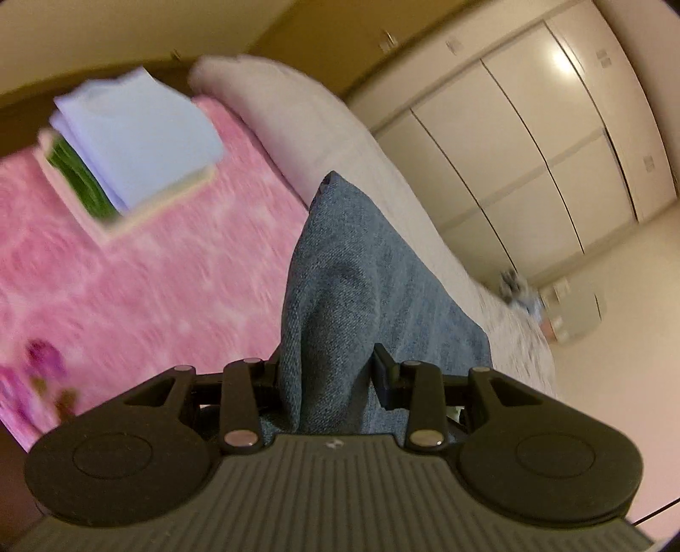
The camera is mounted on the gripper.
Q1. Could you estimate how far point (357, 316) is from the camera?
A1. 13 cm.

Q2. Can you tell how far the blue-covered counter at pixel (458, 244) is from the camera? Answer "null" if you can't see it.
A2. null

Q3. Compute the depth of the cream wardrobe at pixel (531, 140) in camera coordinates. Answer "null" if you can't see it.
A3. 173 cm.

